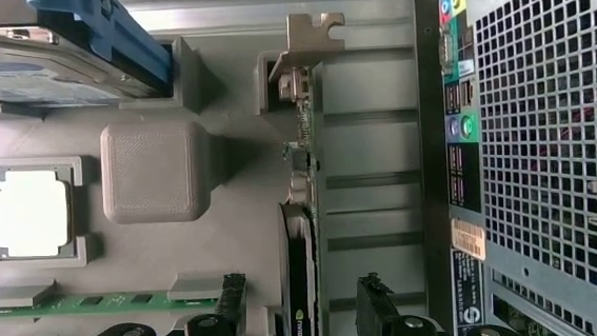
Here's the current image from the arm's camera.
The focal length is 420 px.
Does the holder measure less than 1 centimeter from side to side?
no
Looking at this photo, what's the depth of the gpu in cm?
~18.7 centimeters
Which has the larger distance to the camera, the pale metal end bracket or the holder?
the pale metal end bracket
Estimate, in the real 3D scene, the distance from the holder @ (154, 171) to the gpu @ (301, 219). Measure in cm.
~8.7 centimeters
